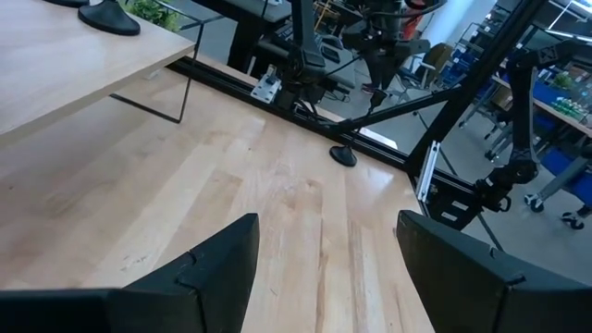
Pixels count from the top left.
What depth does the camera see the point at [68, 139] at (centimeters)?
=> 40.3 centimeters
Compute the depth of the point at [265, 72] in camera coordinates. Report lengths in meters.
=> 1.045 meters
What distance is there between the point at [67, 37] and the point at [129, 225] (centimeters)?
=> 21.3 centimeters
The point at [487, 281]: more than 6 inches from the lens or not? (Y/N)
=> N
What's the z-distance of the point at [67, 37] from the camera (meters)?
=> 0.315 meters
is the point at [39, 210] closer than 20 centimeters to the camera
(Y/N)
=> N
